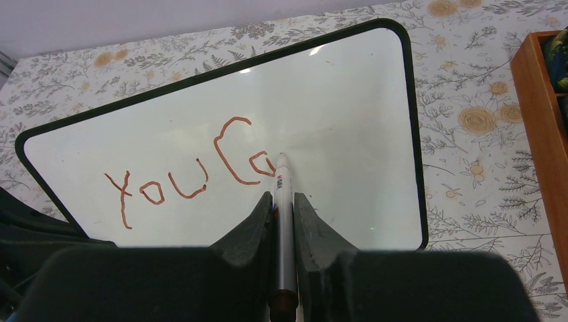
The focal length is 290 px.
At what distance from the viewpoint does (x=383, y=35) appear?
185 millimetres

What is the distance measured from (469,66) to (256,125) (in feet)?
1.079

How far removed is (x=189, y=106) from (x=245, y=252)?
0.517 feet

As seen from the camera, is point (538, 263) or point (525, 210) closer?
point (538, 263)

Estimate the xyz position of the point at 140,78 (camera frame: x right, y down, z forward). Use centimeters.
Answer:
(-26.4, -15.4, 51.8)

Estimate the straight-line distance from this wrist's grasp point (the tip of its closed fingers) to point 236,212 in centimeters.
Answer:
11.1

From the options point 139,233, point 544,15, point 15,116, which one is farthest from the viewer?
point 15,116

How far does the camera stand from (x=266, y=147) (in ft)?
0.727

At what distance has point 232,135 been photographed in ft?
0.712

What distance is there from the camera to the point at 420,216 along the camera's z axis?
0.251m

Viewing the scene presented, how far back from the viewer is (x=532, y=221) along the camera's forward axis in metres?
0.287

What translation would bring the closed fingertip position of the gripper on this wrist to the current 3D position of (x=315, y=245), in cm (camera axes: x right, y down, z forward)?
(0.9, 0.4, -6.8)

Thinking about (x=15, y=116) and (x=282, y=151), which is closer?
(x=282, y=151)

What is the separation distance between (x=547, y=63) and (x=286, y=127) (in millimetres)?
306

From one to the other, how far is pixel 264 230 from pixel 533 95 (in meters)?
0.370

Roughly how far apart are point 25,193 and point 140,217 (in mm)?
356

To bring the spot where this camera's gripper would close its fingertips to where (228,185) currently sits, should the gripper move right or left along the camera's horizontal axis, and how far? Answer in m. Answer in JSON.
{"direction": "left", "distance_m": 0.047}

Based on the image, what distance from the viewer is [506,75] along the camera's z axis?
1.189ft

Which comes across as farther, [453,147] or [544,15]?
[544,15]

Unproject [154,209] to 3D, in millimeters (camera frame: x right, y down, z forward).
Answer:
(-113, 39, 246)

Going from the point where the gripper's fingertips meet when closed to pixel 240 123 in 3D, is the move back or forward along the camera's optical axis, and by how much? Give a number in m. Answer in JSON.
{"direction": "forward", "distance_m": 0.063}

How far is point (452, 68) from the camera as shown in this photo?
385mm

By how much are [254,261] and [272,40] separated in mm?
478

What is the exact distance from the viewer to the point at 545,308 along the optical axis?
10.10 inches

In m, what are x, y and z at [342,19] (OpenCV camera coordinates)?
(0.092, -0.238, 0.473)

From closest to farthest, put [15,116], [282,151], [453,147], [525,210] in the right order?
[282,151], [525,210], [453,147], [15,116]

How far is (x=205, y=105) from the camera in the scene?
0.677 feet
